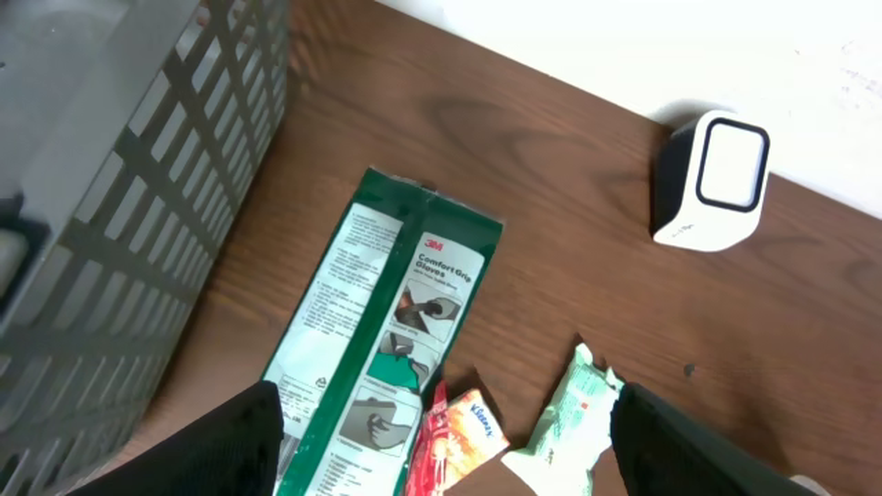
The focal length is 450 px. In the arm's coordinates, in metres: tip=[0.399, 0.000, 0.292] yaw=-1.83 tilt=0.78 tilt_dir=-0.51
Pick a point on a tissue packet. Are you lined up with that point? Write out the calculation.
Tissue packet: at (553, 463)
Spot straight below the gripper: (357, 389)
Offset right in the image ≈ 0.159 m
Offset up in the image ≈ -0.057 m
Image right, in the arm's axes = (cos(yaw), sin(yaw)) = (cos(-1.83), sin(-1.83)) = (-0.256, -0.967)
Image up, in the arm's axes = (-sin(yaw), cos(yaw)) = (0.967, -0.256)
Move = offset right × image right + offset up × image up = 0.159 × (-0.256, -0.967) + (-0.057) × (0.967, -0.256) = (-0.096, -0.139) m
Goal = tip + move = (0.399, 0.000) + (-0.096, -0.139) = (0.303, -0.139) m
Length of the move = √((-0.096)² + (-0.139)²) = 0.169 m
Lined up (within 0.02 m)? 0.169 ≥ 0.02, so no
